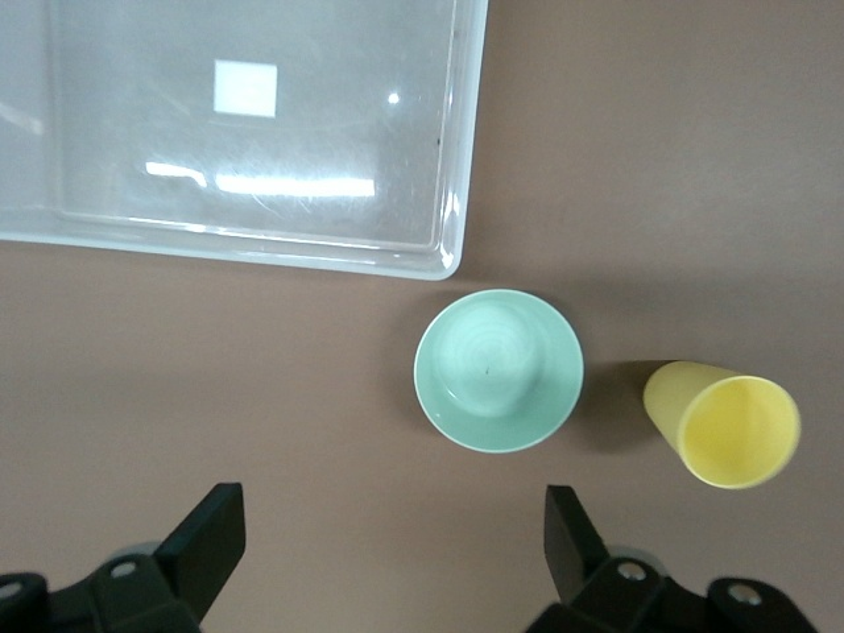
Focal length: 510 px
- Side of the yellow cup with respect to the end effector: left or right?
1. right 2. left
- 1. right
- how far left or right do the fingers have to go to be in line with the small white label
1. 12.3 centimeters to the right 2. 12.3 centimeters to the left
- 2. 12.3 centimeters to the left
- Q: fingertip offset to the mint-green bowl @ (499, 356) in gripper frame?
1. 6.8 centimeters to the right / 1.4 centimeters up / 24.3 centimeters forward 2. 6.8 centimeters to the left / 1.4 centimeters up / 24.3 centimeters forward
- 1. 6.8 centimeters to the right / 1.4 centimeters up / 24.3 centimeters forward
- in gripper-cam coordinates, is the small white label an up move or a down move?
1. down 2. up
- 2. up
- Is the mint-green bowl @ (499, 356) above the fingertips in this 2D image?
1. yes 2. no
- 1. yes
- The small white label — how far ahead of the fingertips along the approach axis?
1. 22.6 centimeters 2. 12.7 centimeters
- 1. 22.6 centimeters
